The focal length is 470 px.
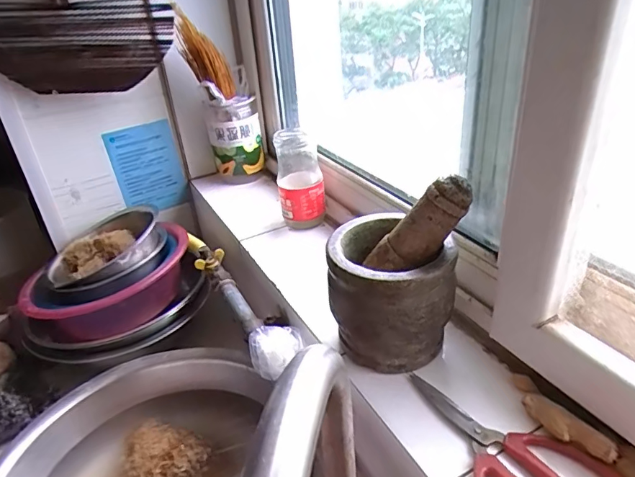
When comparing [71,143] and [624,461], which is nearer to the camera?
[624,461]

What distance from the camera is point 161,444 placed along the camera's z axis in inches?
19.62

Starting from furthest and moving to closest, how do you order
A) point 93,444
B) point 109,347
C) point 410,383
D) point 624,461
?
point 109,347
point 93,444
point 410,383
point 624,461

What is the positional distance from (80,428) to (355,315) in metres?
0.37

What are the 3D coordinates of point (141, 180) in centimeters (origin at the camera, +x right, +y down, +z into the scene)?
(-30.4, -10.0, 80.9)

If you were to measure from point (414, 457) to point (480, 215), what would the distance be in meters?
0.24

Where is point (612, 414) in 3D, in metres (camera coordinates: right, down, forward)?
(0.205, 0.122, 0.325)

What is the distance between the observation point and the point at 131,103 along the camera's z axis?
71.9cm

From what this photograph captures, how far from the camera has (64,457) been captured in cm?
50.3

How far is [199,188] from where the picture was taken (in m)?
0.82

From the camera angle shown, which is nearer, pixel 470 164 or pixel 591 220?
pixel 591 220

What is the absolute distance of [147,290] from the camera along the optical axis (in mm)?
629

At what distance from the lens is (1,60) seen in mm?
627

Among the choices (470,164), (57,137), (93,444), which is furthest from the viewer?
(57,137)

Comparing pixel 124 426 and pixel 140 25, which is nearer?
pixel 124 426

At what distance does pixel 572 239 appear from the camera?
31.2 centimetres

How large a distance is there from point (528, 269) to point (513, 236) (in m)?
0.03

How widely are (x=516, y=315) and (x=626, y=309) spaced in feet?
0.26

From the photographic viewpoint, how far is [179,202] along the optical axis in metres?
0.85

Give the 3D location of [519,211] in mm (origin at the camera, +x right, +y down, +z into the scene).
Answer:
(138, -18, 319)

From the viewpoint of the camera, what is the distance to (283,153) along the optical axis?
0.59 m

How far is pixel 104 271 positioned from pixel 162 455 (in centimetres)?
25.9

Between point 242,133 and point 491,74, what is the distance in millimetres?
443
